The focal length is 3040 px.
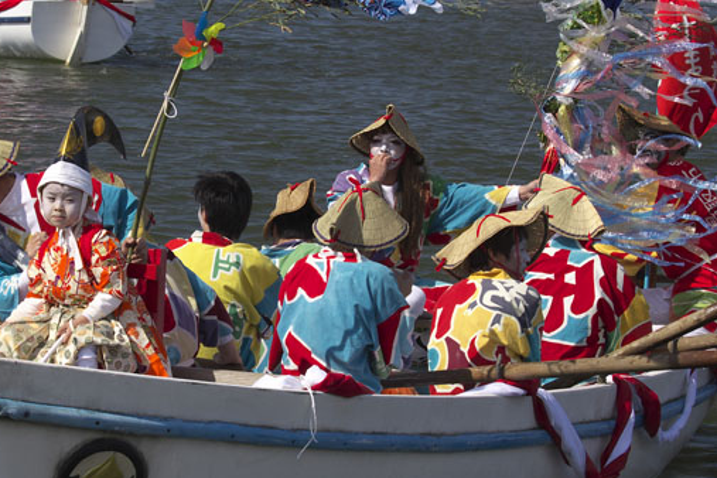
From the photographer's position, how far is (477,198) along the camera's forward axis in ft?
50.6

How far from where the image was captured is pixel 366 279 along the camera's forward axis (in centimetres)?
1110

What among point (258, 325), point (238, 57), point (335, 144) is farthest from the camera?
point (238, 57)

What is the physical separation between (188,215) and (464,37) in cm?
2262

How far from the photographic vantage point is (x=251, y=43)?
4201 centimetres

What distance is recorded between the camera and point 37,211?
12.5 meters

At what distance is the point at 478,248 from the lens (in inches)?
481

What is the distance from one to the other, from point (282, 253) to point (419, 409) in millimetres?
2044

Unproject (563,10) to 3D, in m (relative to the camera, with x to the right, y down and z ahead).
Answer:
(1.03, -1.15, 15.32)

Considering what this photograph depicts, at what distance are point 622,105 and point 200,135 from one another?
618 inches

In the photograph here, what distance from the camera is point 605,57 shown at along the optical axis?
1442cm

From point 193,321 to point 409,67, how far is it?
91.2 ft

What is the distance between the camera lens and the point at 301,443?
37.6 ft

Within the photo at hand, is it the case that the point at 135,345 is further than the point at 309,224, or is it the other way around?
the point at 309,224

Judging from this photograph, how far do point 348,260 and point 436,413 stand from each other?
1.06 metres

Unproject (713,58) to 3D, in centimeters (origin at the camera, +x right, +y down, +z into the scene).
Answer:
(185, -94, 1593)

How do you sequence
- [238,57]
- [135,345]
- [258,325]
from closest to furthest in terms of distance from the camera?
[135,345], [258,325], [238,57]

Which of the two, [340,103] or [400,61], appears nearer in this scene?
[340,103]

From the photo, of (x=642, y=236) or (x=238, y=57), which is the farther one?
(x=238, y=57)

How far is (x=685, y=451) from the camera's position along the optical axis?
53.7ft

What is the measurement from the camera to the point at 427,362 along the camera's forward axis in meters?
14.0

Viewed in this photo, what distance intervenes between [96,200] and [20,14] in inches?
940

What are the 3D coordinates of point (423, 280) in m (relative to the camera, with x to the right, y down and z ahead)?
(0.35, 0.22, 16.37)
